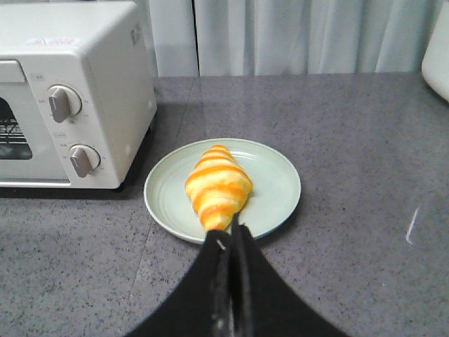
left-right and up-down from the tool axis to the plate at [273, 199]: 6 centimeters to the right and 13 centimeters down.
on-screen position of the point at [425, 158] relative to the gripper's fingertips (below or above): Above.
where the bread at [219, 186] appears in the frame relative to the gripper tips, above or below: Above.
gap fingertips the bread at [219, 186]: 29 centimeters.
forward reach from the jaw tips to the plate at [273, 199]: 30 centimeters.
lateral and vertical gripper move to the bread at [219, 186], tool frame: 1 centimeter to the left and 10 centimeters down.
